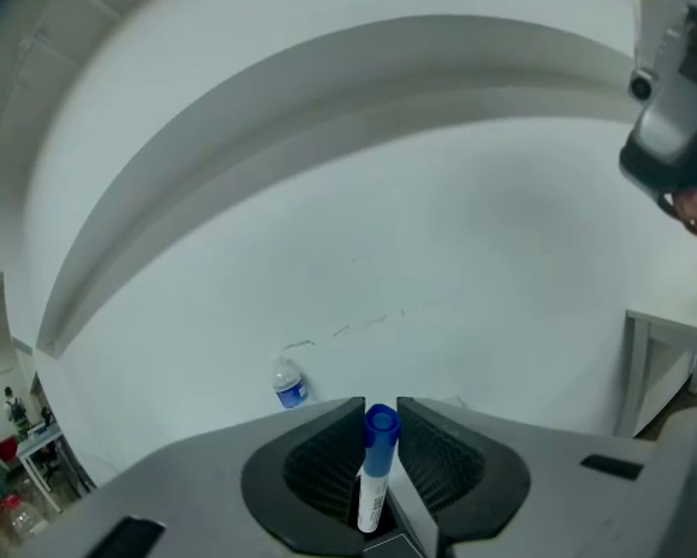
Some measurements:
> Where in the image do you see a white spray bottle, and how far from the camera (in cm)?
The camera can't see the white spray bottle from here.
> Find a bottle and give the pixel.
<289, 384>
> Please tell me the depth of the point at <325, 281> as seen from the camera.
It's roughly 39.7 centimeters from the lens.
